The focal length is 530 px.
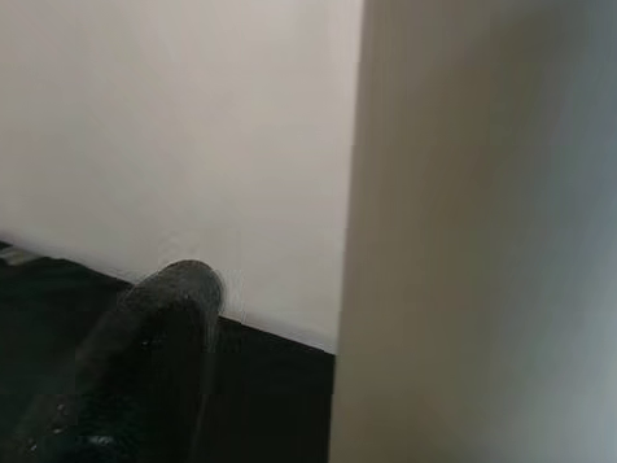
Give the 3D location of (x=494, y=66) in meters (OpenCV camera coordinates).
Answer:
(0.015, -0.013, 0.042)

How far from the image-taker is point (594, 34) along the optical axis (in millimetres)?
39

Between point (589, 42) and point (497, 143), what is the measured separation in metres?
0.010

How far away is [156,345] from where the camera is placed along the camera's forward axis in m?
0.073

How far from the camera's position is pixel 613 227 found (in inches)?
1.70

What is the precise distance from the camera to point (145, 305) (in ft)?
0.260

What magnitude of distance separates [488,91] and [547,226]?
0.012m

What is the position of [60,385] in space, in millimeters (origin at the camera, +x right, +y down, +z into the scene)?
(-29, 18, 64)

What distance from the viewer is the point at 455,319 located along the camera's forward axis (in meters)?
0.048

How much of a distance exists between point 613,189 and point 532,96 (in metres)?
0.010

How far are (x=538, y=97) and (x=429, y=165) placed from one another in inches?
0.42

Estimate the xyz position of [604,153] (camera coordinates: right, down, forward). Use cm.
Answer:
(2.4, -0.6, 4.1)

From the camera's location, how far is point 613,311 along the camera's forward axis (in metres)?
0.046

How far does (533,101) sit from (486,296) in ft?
0.056

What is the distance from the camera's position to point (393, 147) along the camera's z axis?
50 millimetres

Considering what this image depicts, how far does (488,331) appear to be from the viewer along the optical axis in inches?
1.87

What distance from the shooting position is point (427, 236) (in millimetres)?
48
